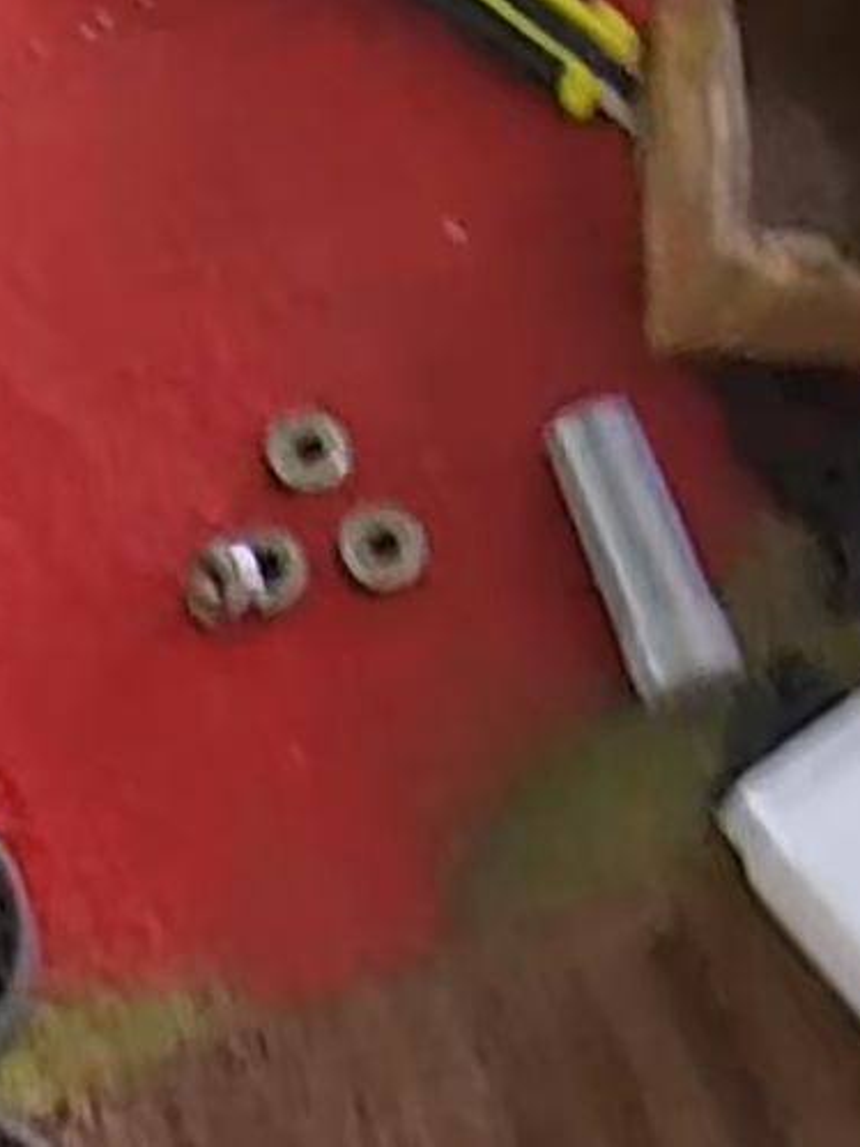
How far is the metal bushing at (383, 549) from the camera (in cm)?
45.2
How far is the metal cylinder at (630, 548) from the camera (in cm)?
44.3
